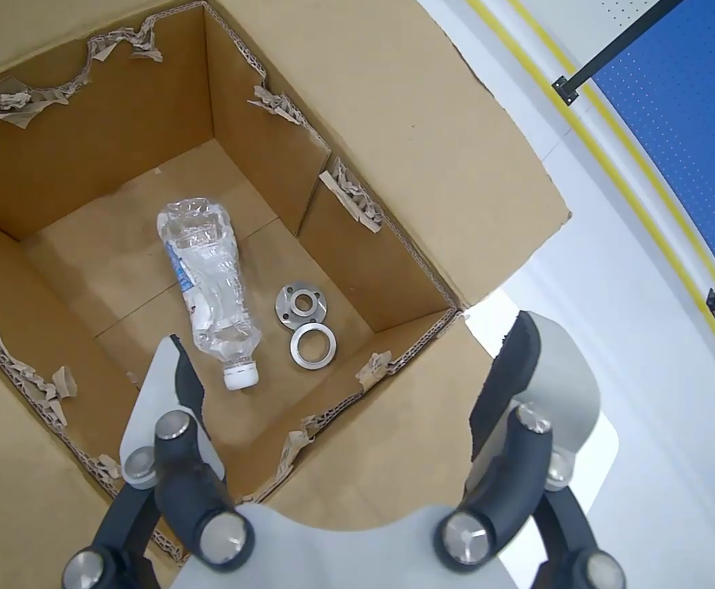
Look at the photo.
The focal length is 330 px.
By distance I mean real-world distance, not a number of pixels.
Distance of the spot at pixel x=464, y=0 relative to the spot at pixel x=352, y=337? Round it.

Just about 79in.

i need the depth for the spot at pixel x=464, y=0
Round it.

About 62in.

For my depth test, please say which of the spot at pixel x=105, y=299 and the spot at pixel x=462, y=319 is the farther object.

The spot at pixel x=105, y=299 is deeper.

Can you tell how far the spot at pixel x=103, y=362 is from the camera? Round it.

About 11in.

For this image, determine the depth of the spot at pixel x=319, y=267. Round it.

Roughly 15in from the viewpoint.

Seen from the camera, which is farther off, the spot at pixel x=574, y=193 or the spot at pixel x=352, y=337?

The farther one is the spot at pixel x=574, y=193.

